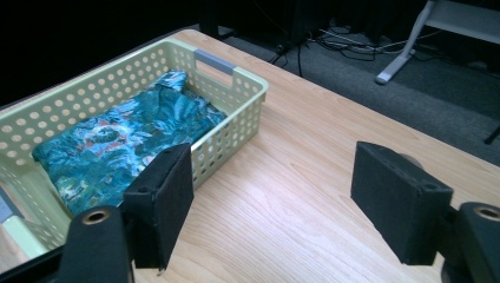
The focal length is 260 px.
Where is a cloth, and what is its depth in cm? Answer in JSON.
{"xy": [94, 157], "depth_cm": 33.4}
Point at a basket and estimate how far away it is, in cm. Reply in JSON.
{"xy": [78, 99], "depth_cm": 34.5}
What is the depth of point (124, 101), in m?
0.389
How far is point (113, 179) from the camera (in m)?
0.307
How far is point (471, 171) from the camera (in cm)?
35.0
